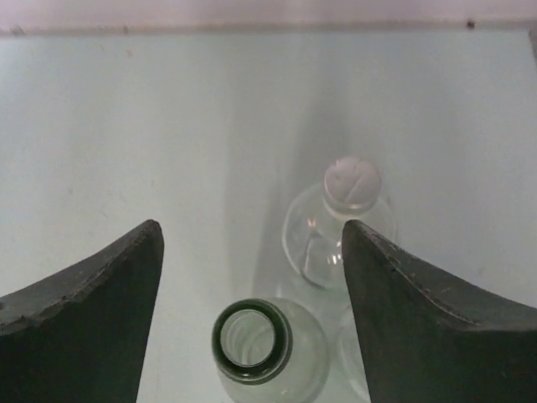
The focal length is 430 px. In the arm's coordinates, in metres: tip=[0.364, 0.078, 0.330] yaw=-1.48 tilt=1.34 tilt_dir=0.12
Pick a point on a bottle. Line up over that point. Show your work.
Bottle: pixel (341, 199)
Spot straight below the gripper: (289, 332)
Error right in the picture: about 0.042 m
Error up in the picture: about 0.049 m
Picture right, in the arm's axes = (cos(yaw), sin(yaw)) = (cos(-1.48), sin(-1.48)) = (0.091, -0.996)
Picture up, in the arm's axes = (-sin(yaw), cos(yaw)) = (0.996, 0.091)
Move = error right * picture right + error up * picture up = 0.042 * (0.091, -0.996) + 0.049 * (0.996, 0.091) = (0.053, -0.037) m
New position = tip + move = (0.364, 0.078) + (0.053, -0.037) = (0.417, 0.041) m
Length of the move = sqrt(0.053^2 + (-0.037)^2) = 0.065 m
Lined up before the move (within 0.02 m)? 0.065 >= 0.02, so no
